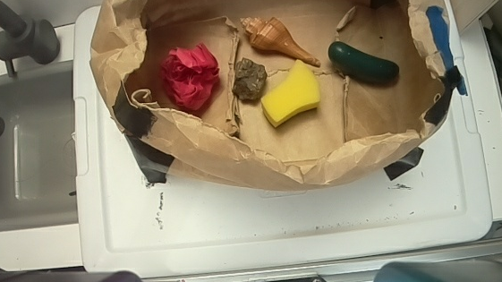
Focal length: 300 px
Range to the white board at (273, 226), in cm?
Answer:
28.0 cm
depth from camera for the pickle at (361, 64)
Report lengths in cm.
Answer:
26.8 cm
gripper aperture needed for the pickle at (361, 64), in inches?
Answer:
1.0 in
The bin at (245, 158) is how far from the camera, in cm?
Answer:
16.0 cm
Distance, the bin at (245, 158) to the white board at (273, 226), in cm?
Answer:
13.4 cm
